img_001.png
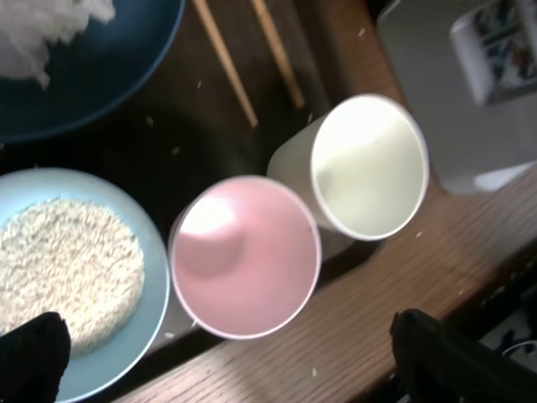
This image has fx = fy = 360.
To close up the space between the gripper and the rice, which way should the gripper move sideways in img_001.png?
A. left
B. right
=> A. left
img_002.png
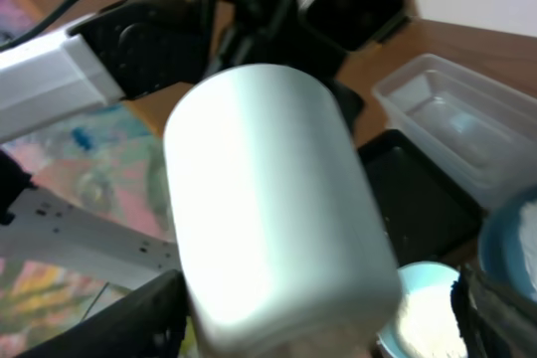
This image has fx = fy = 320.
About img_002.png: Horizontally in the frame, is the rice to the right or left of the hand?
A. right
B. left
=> A. right
